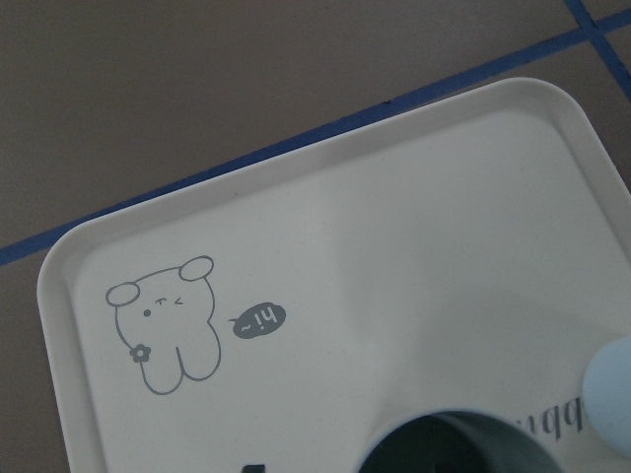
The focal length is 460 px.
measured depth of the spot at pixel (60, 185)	0.267 m
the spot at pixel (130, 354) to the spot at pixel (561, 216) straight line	0.242 m
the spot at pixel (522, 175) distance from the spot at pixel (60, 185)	0.264 m
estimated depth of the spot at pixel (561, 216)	0.249 m
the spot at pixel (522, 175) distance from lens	0.256 m
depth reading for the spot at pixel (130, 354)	0.239 m
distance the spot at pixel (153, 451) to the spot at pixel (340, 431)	0.093 m
